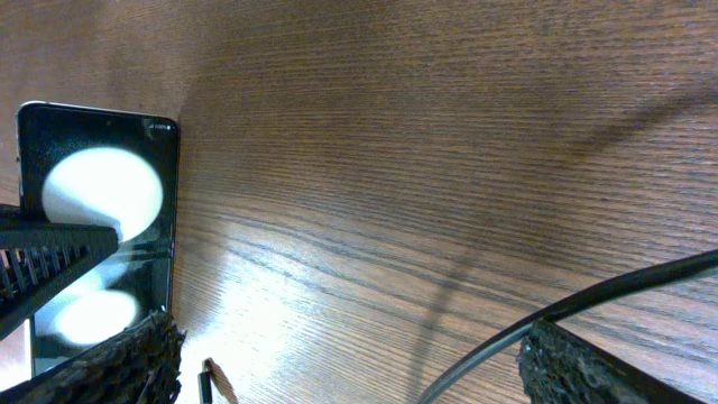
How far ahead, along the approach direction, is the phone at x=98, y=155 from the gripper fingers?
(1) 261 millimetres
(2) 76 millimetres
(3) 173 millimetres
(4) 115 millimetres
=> (4)
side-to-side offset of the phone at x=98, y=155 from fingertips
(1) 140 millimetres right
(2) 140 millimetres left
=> (2)
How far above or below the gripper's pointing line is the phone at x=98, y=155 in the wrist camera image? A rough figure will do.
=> 12 millimetres up
